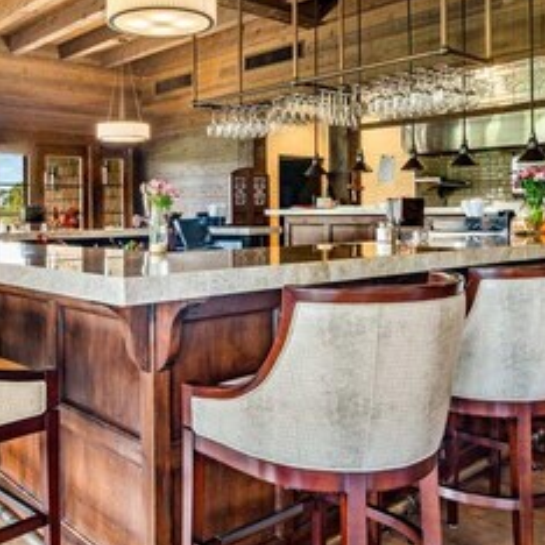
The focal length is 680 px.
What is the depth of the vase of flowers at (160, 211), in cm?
252.0
